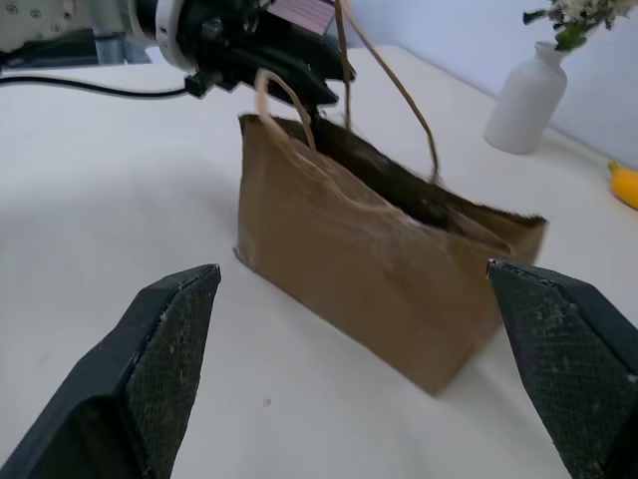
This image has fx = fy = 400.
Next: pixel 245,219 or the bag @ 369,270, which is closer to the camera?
the bag @ 369,270

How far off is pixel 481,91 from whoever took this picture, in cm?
73.5 cm

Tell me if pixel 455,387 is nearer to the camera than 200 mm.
no

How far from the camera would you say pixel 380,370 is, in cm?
27.1 cm

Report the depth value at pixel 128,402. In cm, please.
5.7 cm

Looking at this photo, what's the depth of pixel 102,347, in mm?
64 mm

